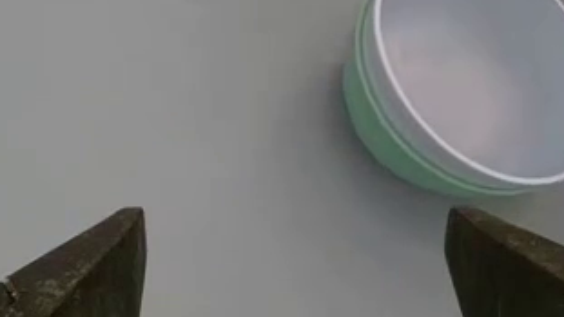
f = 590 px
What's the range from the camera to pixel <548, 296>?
The camera is 7.9 cm from pixel <548, 296>.
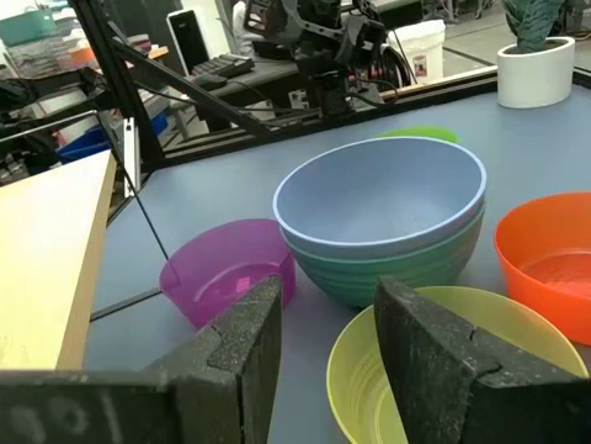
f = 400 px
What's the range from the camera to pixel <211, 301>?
The camera is 37.1 cm from pixel <211, 301>.
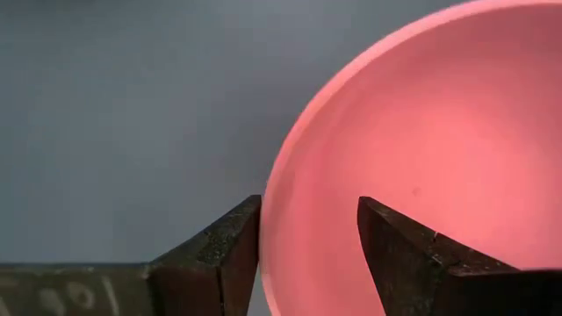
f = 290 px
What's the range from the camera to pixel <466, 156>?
The camera is 13.0 cm from pixel <466, 156>.
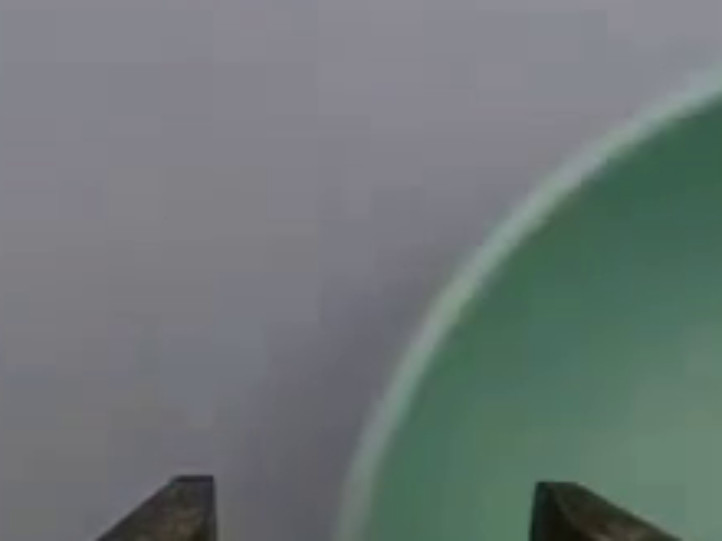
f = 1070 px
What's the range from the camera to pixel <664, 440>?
The camera is 17.3 cm from pixel <664, 440>.
